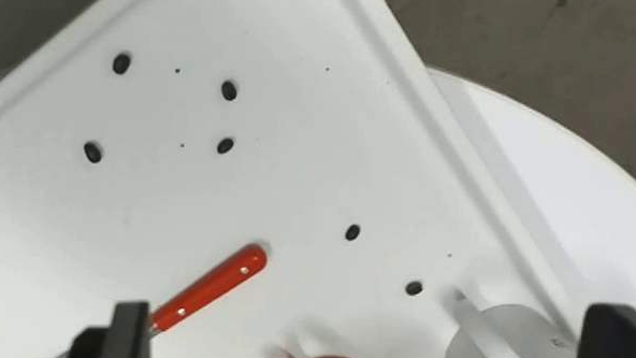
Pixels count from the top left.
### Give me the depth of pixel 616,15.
152.8 centimeters

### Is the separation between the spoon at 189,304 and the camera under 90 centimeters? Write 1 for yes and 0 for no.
1

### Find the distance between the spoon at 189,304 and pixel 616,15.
124.3 centimeters

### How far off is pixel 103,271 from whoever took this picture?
49.1 centimeters

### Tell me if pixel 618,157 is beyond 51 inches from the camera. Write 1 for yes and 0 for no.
1

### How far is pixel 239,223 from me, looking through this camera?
50.2 centimeters

